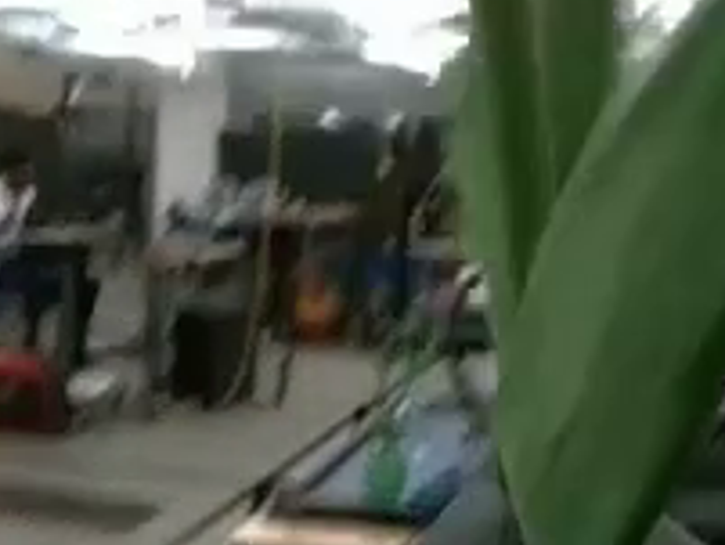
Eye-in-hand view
Pixel (438, 503) is at a depth of 1.90 m.
Of pixel (586, 92) and pixel (207, 207), the more remote from the camera is pixel (207, 207).
In the real scene, pixel (232, 128) and pixel (438, 503) are separated by 4.14 m, point to point.
